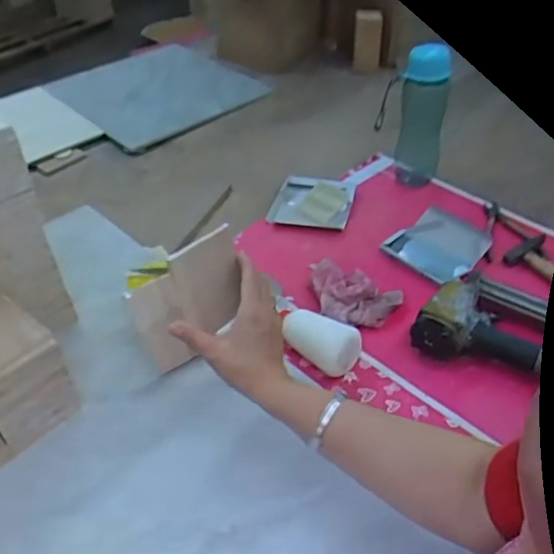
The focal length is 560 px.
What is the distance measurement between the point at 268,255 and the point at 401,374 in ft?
0.999

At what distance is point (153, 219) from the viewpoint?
997 millimetres

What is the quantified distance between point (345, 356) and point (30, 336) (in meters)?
0.352

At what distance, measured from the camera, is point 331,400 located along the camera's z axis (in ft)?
1.769

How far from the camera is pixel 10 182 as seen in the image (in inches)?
24.47

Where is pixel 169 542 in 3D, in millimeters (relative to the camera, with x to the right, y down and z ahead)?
(-104, 258, 546)

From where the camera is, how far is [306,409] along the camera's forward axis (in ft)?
1.772

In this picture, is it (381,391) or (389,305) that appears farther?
(389,305)

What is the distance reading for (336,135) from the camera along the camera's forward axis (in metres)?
1.304

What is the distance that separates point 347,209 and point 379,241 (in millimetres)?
84

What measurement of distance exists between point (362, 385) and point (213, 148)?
0.669 m

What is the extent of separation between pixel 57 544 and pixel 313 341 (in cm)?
36.3

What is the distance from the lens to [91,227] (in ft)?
2.928

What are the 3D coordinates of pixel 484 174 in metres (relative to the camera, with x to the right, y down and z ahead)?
(0.399, -0.197, 1.079)

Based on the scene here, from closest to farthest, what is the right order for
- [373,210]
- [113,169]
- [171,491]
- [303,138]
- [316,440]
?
[316,440] < [171,491] < [373,210] < [113,169] < [303,138]

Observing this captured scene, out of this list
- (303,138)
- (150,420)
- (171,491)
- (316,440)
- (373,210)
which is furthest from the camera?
(303,138)

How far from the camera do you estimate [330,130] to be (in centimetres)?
129.4

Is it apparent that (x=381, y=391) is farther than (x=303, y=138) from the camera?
No

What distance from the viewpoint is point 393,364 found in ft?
2.364

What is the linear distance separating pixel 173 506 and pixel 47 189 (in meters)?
0.723

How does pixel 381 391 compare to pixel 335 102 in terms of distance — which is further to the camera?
pixel 335 102

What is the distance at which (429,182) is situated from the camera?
1056 mm

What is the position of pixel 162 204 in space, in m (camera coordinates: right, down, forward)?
(-0.207, -0.130, 1.010)
